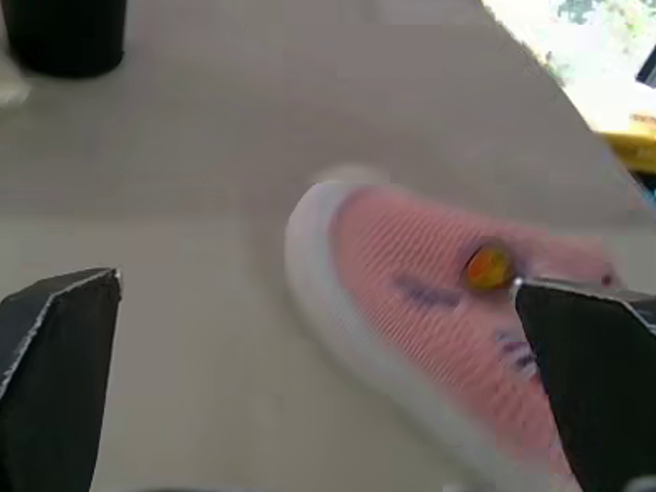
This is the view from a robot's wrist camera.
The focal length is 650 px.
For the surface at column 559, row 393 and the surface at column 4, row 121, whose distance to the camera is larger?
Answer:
Of the surface at column 559, row 393 and the surface at column 4, row 121, the one farther from the camera is the surface at column 4, row 121.
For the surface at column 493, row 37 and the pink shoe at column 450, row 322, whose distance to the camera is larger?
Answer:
Of the surface at column 493, row 37 and the pink shoe at column 450, row 322, the one farther from the camera is the surface at column 493, row 37.
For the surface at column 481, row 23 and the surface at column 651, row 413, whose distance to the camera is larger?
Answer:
Of the surface at column 481, row 23 and the surface at column 651, row 413, the one farther from the camera is the surface at column 481, row 23.
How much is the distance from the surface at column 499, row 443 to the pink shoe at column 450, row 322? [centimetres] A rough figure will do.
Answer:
distance from the surface at column 499, row 443 to the pink shoe at column 450, row 322 is roughly 5 cm
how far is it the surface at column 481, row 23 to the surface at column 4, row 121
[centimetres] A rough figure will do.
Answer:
The direct distance between the surface at column 481, row 23 and the surface at column 4, row 121 works out to 41 cm.
